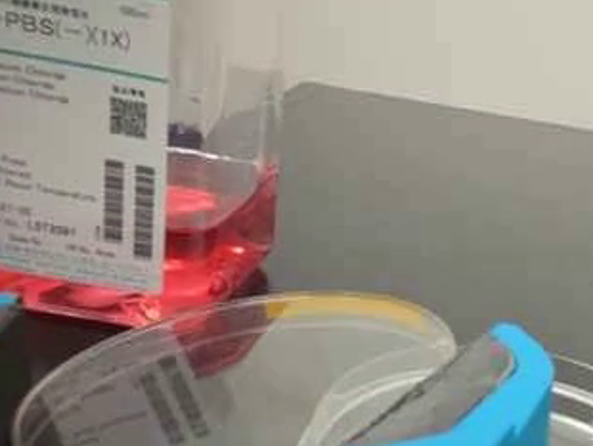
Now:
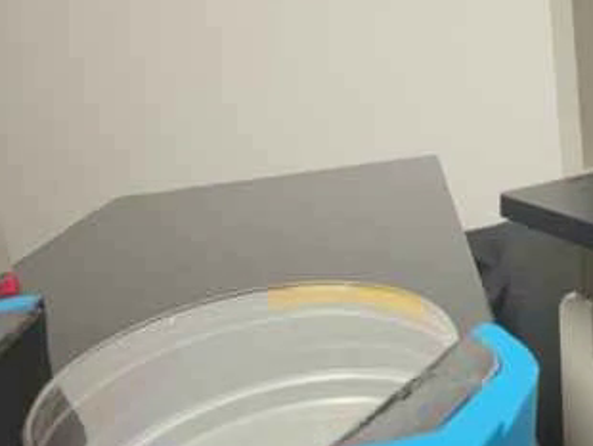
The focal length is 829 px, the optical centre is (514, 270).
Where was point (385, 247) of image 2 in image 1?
out of view
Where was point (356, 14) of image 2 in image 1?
out of view
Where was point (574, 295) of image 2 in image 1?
out of view
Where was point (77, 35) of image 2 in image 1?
out of view
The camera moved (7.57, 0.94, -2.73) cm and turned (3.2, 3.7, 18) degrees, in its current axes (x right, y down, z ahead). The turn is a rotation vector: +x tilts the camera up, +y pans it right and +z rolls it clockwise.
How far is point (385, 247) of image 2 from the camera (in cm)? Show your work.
In image 1: out of view, so can't triangulate
Estimated depth ≈ 40.3 cm
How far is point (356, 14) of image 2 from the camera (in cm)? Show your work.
In image 1: out of view, so can't triangulate
Estimated depth ≈ 94.8 cm
